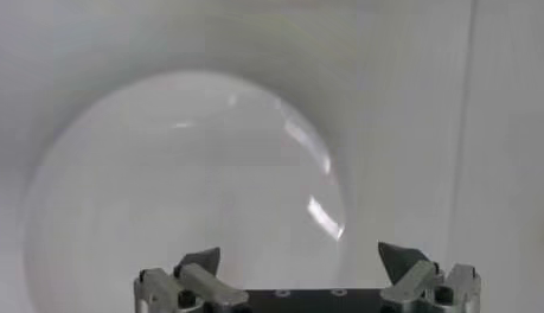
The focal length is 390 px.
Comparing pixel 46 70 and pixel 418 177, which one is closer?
pixel 46 70

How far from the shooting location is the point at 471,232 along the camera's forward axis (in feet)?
1.619

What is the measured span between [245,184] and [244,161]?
0.024 m

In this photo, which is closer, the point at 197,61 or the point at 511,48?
the point at 197,61

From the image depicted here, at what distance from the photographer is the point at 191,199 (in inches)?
15.52

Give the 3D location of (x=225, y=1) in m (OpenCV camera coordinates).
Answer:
(-0.048, -0.160, 0.409)

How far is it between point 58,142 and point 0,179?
0.063 m

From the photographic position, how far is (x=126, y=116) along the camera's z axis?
361 mm

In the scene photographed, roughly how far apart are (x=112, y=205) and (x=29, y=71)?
0.455ft

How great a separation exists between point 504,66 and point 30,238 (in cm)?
55.0

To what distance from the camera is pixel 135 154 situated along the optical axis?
373 millimetres

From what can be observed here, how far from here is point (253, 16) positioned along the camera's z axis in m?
0.420

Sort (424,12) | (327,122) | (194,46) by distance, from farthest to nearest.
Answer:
1. (424,12)
2. (327,122)
3. (194,46)

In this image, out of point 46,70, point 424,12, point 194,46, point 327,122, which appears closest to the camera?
point 46,70

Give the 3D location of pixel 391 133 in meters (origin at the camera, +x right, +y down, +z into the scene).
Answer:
(0.149, -0.029, 0.481)

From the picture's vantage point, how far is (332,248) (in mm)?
440

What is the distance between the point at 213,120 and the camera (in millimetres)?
395

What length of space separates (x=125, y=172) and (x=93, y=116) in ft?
0.190

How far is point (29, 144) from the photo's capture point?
0.351m

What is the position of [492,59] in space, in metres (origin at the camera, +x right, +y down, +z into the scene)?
(0.287, -0.126, 0.499)

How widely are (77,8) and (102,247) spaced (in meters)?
0.220

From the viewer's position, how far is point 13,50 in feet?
1.138

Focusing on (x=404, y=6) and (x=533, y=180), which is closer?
(x=533, y=180)
